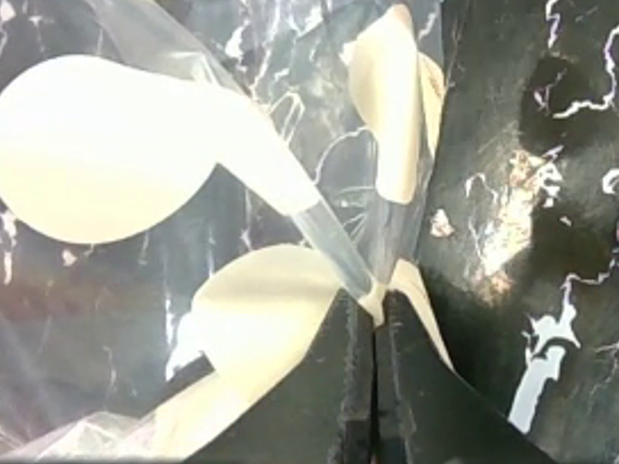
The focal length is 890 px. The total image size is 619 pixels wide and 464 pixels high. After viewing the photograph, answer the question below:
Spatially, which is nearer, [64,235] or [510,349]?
[510,349]

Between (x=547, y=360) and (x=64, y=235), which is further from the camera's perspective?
(x=64, y=235)

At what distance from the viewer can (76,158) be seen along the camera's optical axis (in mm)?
220

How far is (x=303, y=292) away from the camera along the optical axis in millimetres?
211

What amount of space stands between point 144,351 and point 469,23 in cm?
11.6

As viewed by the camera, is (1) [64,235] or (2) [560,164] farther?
(1) [64,235]

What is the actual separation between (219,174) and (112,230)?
31mm

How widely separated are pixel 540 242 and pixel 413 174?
32 mm

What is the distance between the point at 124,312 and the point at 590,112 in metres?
0.125

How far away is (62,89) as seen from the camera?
221mm

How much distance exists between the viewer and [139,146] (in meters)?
0.218

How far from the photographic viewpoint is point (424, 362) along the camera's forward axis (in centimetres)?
11.0

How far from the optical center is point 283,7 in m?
0.210

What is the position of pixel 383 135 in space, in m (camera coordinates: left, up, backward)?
(-0.017, 0.022, -0.199)

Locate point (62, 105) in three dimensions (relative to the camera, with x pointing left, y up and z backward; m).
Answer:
(0.060, 0.031, -0.221)

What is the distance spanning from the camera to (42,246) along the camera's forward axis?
23.3 cm

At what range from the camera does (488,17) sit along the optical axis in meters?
0.196

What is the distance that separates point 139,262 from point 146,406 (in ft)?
0.128

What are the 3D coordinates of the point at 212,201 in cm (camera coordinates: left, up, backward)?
(2.3, 0.7, -21.6)

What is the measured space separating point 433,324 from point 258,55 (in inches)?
3.01

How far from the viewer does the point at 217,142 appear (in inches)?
8.43
